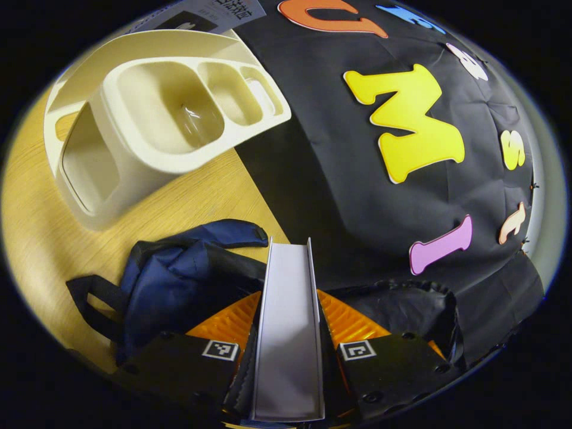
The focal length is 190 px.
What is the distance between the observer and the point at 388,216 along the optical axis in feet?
1.55

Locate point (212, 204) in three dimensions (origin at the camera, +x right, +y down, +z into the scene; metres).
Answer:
(-0.128, -0.021, 0.310)

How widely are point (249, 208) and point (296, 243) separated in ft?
0.75

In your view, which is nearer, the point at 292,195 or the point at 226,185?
the point at 226,185

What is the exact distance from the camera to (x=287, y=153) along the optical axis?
0.44 meters

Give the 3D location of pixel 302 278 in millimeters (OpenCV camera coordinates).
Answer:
(13, 55, 136)

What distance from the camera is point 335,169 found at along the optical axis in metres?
0.45

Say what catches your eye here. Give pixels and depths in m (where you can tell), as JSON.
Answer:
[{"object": "wooden table", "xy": [49, 238]}, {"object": "schoolbag", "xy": [180, 280], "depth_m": 0.164}, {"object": "cream bookshelf", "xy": [150, 120]}]

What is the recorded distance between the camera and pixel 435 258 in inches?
18.26

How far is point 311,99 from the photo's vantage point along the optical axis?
0.37 m

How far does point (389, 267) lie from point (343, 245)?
0.622 feet

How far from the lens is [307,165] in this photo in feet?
1.48

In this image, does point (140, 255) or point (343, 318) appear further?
point (140, 255)

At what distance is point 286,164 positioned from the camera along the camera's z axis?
0.45 m

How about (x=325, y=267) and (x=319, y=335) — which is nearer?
(x=319, y=335)

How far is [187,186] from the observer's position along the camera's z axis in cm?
26.3

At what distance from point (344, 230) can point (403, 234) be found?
18.4 centimetres

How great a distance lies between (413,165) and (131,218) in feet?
1.98
